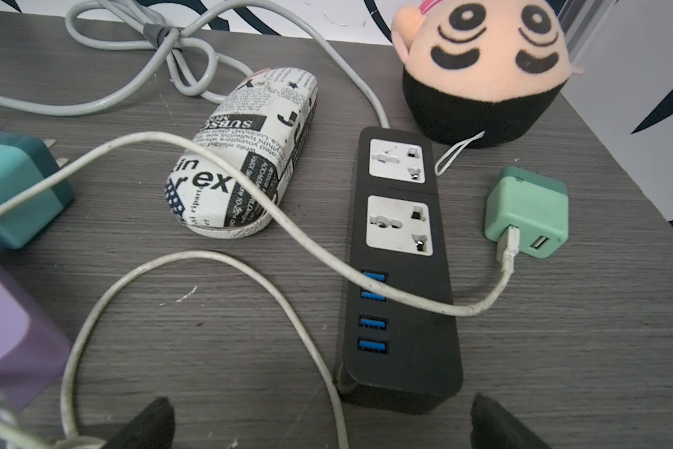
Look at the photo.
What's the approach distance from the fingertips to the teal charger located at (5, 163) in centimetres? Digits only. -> 8.7
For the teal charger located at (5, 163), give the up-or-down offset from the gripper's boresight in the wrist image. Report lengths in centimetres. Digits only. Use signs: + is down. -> -5.0
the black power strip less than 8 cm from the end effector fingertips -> yep
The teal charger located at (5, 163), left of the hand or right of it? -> left
